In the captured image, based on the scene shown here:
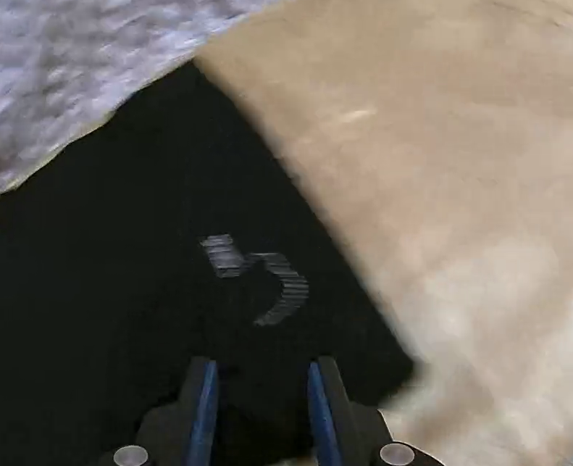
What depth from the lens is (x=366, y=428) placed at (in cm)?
8.9

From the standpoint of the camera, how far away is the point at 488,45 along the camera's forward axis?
26.7cm

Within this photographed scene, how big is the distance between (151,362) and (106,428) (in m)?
0.041

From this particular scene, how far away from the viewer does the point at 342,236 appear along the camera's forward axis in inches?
8.23

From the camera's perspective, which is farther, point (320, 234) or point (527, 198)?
point (320, 234)

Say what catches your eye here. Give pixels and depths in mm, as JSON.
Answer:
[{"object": "sheet", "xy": [552, 177], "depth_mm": 184}, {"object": "pants", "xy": [117, 293], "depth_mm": 240}, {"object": "grey quilt", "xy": [30, 11], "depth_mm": 380}]

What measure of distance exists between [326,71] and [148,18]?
284 millimetres

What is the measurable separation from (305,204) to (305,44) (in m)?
0.188

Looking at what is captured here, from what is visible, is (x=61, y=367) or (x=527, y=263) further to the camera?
(x=61, y=367)

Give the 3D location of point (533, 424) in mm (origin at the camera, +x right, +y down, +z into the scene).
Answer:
(90, 67, 131)

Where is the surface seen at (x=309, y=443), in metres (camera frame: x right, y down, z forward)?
(0.010, 0.081, 0.158)

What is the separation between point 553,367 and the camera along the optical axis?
138 millimetres

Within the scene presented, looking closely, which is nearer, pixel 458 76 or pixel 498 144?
pixel 498 144

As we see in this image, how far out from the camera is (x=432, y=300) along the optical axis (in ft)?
0.565

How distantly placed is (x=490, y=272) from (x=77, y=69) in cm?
49.1

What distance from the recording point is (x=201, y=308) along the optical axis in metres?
0.213

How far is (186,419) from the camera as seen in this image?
0.297 ft

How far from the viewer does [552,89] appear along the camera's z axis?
0.219m
